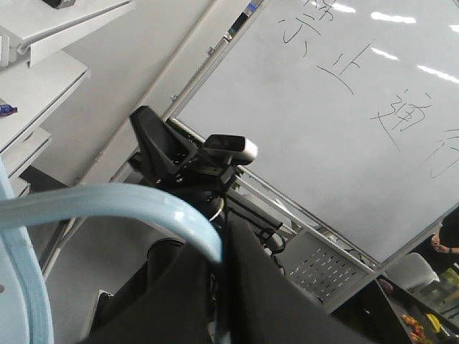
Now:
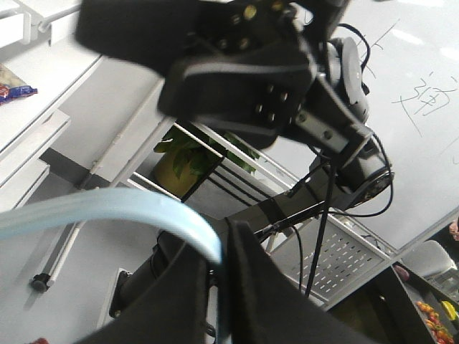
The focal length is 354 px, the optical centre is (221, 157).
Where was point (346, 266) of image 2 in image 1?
[331, 281]
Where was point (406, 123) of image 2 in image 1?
[384, 138]
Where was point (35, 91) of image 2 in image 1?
[15, 110]
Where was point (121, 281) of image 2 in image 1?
[102, 303]
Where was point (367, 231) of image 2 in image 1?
[350, 245]
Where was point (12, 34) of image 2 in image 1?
out of view
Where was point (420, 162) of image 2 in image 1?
[399, 176]
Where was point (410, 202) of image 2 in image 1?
[391, 215]
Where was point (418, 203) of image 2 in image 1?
[399, 217]
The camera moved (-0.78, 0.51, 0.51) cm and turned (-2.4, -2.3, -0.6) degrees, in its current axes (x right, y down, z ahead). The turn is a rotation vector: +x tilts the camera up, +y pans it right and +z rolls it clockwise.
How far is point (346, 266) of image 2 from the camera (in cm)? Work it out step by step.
Match in image 1: (331, 281)
Lens distortion: small
With the camera's turn undone = (331, 281) rotated by (2.4, 2.3, 0.6) degrees = (344, 267)
Parallax in x = 344 - 346 = -2 px, too small to triangulate
Depth by eye ≈ 167.4 cm
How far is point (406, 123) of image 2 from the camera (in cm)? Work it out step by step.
Match in image 1: (384, 138)
Lens distortion: small
With the camera's turn undone = (384, 138) rotated by (2.4, 2.3, 0.6) degrees = (402, 124)
Parallax in x = 402 - 406 = -4 px, too small to triangulate
Depth by eye ≈ 130.9 cm
